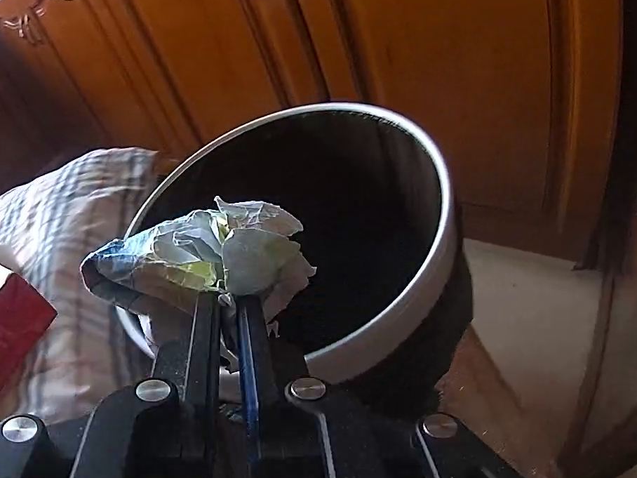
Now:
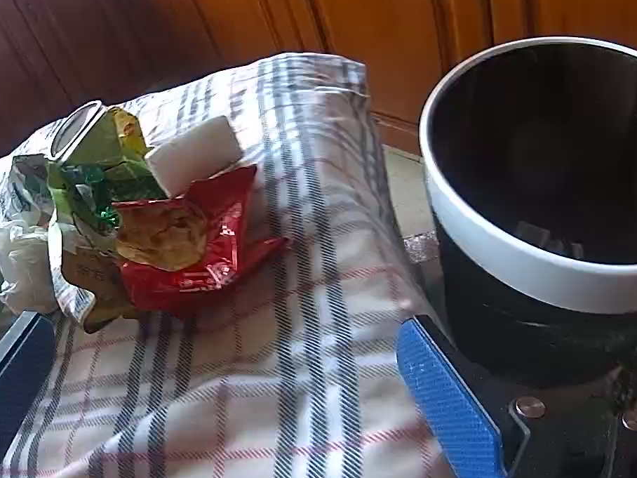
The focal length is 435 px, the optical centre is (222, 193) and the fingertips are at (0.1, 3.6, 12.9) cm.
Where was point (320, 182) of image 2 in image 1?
[49, 292]
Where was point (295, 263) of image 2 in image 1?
[30, 358]
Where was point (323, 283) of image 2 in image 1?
[38, 373]
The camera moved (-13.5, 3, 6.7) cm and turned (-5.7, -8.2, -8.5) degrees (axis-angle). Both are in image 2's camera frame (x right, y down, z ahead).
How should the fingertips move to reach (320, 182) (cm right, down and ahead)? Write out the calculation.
Same point in image 1: (49, 292)
Lens distortion: too large to triangulate
Depth ≈ 22.4 cm
Right of the camera ≈ 5.2 cm
Down from the camera ≈ -0.5 cm
Offset = (right, down, depth) - fingertips = (5.2, -0.5, 22.4) - (0.1, 3.6, 12.9) = (5.1, -4.1, 9.5) cm
Between the fingers? no
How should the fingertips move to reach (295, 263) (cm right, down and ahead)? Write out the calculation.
Same point in image 1: (30, 358)
Lens distortion: too large to triangulate
Depth ≈ 20.4 cm
Right of the camera = (x - centre x) * depth / focal length = (295 - 222) * 20.4 / 435 = 3.4 cm
Down from the camera = (y - centre y) * depth / focal length = (263 - 193) * 20.4 / 435 = 3.3 cm
Offset = (right, down, depth) - fingertips = (3.4, 3.3, 20.4) - (0.1, 3.6, 12.9) = (3.3, -0.3, 7.5) cm
Between the fingers? no
